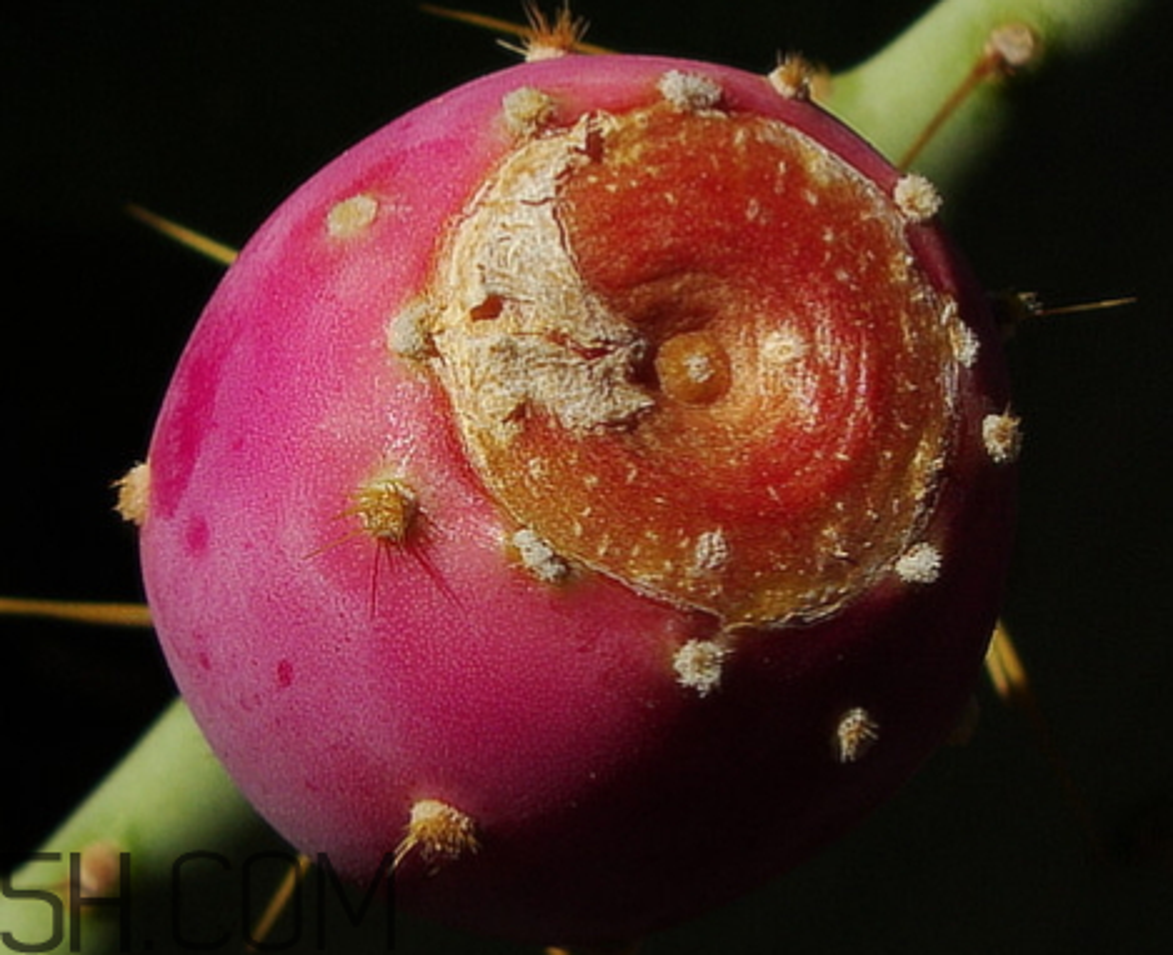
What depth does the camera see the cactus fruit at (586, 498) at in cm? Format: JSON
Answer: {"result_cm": 13.0}
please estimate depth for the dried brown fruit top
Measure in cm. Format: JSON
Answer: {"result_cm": 13.4}
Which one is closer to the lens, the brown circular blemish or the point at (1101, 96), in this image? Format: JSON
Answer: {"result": "brown circular blemish"}
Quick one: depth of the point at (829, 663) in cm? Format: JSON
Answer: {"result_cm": 13.3}
